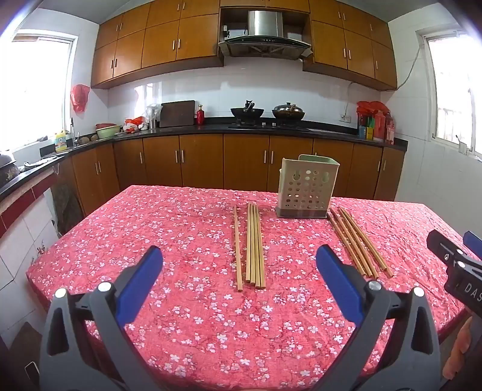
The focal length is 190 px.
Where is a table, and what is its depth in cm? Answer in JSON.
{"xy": [135, 241], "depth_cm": 32.8}
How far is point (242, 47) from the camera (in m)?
1.370
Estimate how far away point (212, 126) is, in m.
1.621
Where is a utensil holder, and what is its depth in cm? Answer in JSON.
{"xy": [305, 191], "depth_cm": 40.6}
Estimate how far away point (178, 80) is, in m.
1.761
